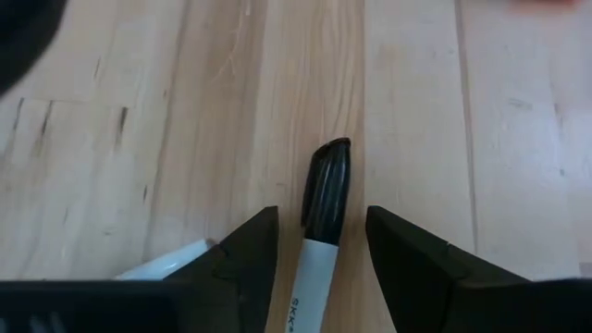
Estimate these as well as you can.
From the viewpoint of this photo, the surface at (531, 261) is 3.9 in away.
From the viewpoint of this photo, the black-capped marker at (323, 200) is 3.6 in away.
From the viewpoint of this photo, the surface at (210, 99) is 3.9 in away.
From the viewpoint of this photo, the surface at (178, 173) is 3.7 in away.
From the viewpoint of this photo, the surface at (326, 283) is 3.5 in away.
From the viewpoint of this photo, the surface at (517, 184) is 4.1 in away.
